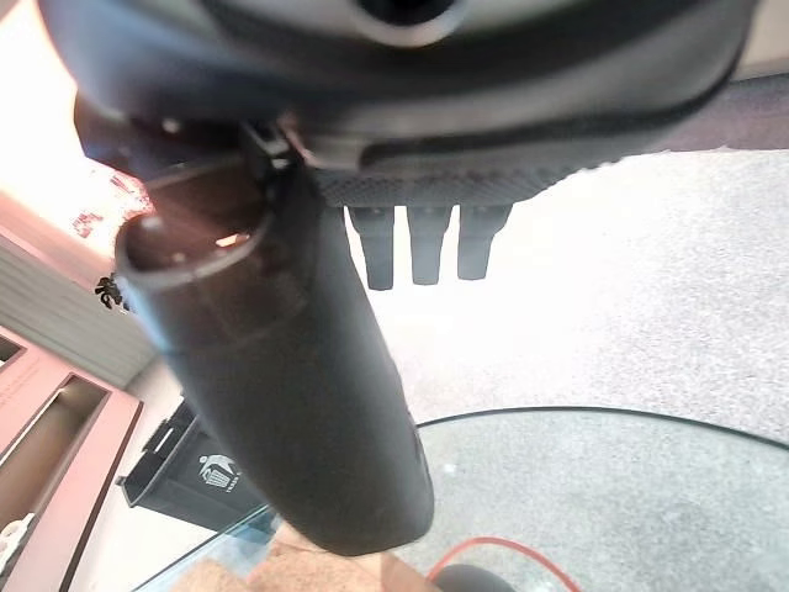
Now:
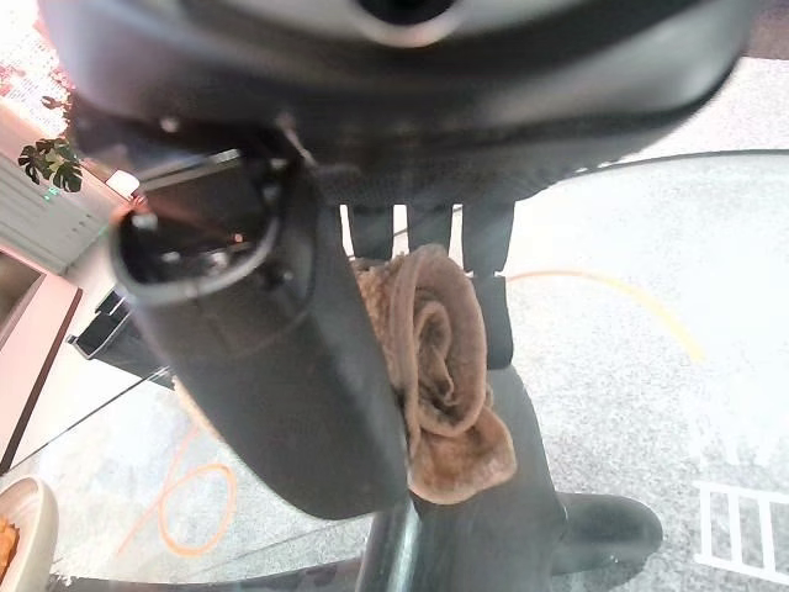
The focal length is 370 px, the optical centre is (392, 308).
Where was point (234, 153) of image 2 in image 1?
moved
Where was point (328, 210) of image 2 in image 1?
on the gripper
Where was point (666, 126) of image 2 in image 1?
on the gripper
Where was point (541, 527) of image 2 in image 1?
out of view
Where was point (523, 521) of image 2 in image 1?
out of view
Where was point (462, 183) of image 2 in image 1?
on the gripper
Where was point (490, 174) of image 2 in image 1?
on the gripper
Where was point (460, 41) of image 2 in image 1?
on the gripper
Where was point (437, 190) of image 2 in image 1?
on the gripper
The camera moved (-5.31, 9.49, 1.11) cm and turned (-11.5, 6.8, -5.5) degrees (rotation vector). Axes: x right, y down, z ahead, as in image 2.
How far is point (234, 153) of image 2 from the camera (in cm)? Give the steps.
In image 1: it moved, so can't triangulate
Depth by eye ≈ 5.2 cm
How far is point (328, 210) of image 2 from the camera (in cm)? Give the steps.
In image 1: it moves with the camera, so can't triangulate
Depth by eye ≈ 6.4 cm
